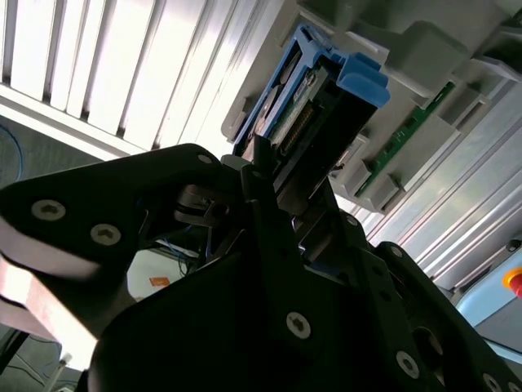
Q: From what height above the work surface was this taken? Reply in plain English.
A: The camera is at 32.0cm.
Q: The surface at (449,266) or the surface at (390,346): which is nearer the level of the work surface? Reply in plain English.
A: It's the surface at (449,266).
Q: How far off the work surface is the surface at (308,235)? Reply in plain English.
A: Its height is 21.5cm.
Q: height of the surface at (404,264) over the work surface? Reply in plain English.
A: Its height is 23.4cm.
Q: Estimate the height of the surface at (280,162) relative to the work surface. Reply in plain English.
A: Its height is 19.5cm.
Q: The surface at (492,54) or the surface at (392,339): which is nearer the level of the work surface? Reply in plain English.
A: The surface at (492,54) is lower.
